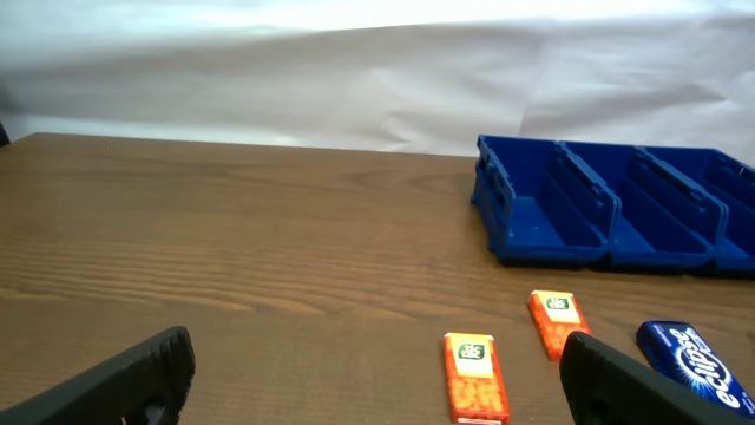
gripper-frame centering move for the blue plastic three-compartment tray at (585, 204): Right 0.202 m / down 0.091 m.
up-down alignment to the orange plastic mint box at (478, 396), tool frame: Down 0.150 m.
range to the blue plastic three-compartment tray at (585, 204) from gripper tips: 0.368 m.
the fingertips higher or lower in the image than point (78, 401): Higher.
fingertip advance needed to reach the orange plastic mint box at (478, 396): 0.108 m.
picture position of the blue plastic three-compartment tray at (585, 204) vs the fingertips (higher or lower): Higher.
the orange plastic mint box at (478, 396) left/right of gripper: Right.
